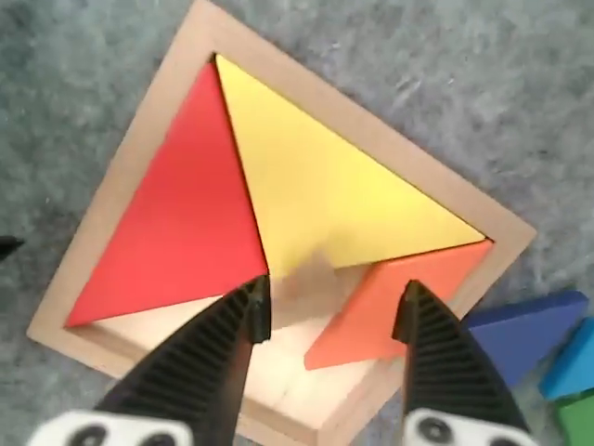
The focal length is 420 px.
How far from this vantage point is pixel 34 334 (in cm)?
14.4

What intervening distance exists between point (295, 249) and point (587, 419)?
5.46 inches

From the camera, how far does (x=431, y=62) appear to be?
127mm

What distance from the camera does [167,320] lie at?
5.91 inches

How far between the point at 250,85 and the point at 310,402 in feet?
0.395

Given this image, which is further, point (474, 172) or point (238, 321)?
point (474, 172)

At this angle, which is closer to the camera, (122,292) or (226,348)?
(226,348)

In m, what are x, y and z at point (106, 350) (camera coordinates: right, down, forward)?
(-0.064, 0.046, 0.146)

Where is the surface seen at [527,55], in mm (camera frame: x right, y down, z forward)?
(71, -49, 128)

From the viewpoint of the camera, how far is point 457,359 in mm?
90

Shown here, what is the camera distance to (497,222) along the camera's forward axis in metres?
0.135

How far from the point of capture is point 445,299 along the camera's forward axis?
143 mm

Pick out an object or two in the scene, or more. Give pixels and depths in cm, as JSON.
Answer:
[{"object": "yellow triangle", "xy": [325, 186], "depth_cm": 12.8}, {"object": "red triangle", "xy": [168, 233], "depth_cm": 13.3}]

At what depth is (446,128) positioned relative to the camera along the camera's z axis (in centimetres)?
13.3

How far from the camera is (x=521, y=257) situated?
15.0cm

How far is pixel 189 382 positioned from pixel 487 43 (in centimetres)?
12.3

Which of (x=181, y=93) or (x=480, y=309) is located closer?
(x=181, y=93)

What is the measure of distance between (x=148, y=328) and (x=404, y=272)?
0.092 meters
